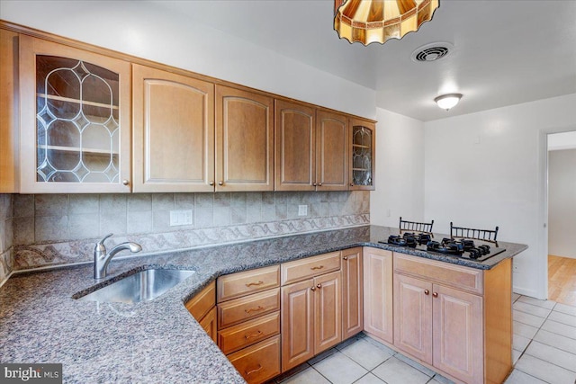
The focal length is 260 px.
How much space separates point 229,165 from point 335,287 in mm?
1258

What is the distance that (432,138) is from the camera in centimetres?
420

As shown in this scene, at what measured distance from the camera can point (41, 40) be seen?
47.9 inches

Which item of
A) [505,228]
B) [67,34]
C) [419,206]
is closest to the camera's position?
[67,34]

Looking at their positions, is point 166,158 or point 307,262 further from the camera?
point 307,262

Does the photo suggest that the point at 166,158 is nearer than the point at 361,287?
Yes

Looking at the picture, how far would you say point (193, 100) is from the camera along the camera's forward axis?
64.2 inches

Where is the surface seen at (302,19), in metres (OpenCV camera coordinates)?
(0.10, -1.12, 1.69)

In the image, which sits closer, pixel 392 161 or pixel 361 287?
pixel 361 287

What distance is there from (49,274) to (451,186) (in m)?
4.61

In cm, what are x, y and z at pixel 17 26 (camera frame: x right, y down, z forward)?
(-122, -74, 117)

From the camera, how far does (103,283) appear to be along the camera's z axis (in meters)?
1.27

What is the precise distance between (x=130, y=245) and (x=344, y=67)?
2177 mm

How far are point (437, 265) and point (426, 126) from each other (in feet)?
10.3

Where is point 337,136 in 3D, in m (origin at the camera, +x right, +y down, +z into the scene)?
(0.47, -0.52, 2.42)

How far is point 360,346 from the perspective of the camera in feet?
7.36

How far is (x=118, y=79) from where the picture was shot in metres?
1.40

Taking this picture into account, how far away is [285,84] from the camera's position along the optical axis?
2.13 m

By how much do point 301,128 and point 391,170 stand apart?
202 cm

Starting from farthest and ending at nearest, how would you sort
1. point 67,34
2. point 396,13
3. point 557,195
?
point 557,195
point 67,34
point 396,13

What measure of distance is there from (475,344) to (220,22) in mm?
2669

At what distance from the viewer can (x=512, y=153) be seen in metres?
3.41

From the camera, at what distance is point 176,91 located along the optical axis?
5.16 ft
